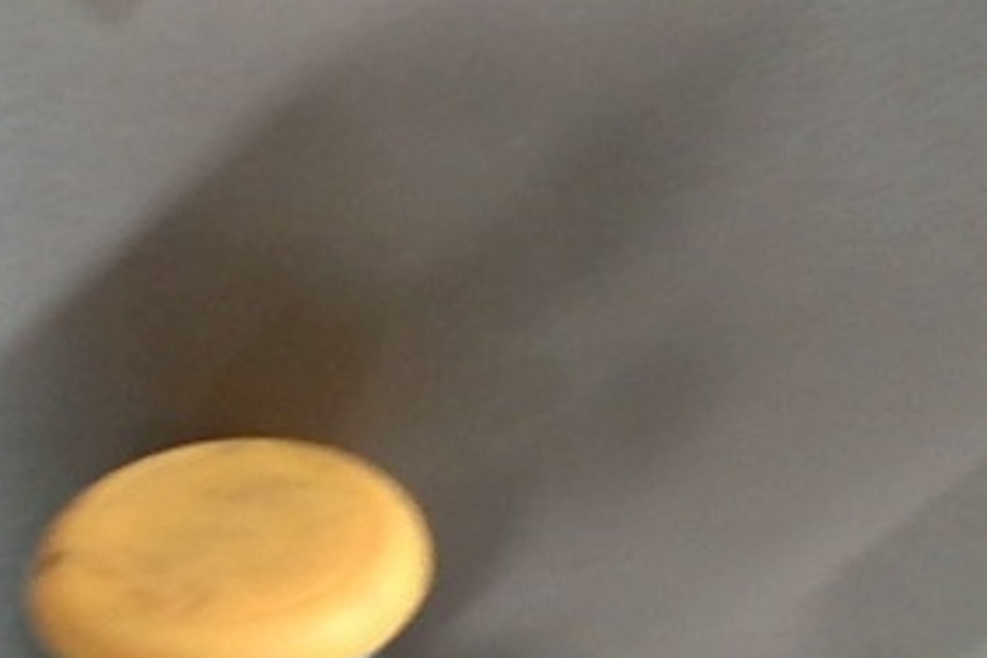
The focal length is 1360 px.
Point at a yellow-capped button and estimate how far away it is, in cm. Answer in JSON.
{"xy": [225, 572], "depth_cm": 12.9}
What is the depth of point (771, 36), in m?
0.134
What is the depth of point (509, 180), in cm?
13.9
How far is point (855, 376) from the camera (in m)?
0.148
